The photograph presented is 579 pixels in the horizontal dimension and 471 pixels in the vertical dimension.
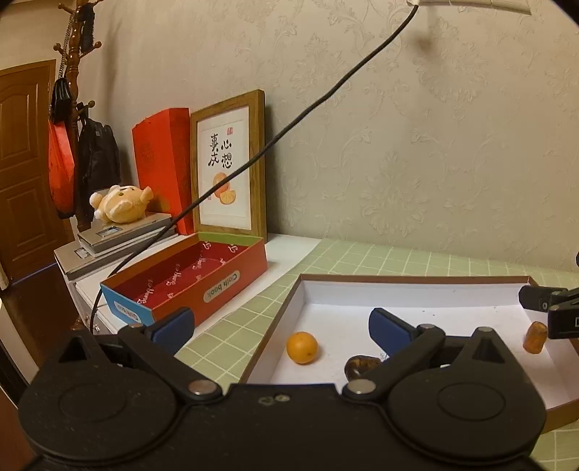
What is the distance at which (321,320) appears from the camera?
1.067 ft

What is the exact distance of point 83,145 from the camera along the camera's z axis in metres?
0.835

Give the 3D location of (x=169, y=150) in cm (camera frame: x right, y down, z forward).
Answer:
(-31.5, -26.0, 65.7)

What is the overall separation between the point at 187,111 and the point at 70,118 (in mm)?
633

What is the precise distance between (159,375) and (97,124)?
121.2 cm

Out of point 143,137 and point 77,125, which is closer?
point 143,137

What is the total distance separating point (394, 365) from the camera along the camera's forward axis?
0.069m

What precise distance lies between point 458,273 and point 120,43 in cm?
150.3

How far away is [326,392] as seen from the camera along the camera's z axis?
0.060 m

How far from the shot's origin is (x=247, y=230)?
2.008 ft

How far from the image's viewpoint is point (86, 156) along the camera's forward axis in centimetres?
83.8

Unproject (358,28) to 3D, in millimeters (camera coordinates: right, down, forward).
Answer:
(141, -421, 384)

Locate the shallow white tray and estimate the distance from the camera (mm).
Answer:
(300, 290), 344 mm

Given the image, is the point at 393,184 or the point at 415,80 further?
the point at 393,184

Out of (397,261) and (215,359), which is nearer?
(215,359)

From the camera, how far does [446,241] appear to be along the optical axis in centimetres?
45.5

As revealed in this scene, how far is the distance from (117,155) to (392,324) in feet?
3.945

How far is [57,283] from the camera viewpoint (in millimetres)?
1379
